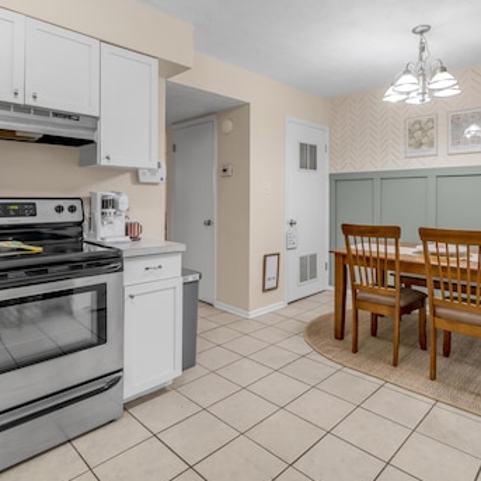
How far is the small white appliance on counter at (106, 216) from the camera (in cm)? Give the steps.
Edge pixels: (108, 191), (108, 241)
True size ≈ 32.0 cm
Size in pixels = 241 - 191 = 50 px
Focal length ≈ 370 px
Depth = focal length * true size / size in pixels = 370 * 32.0 / 50 = 236.8 cm
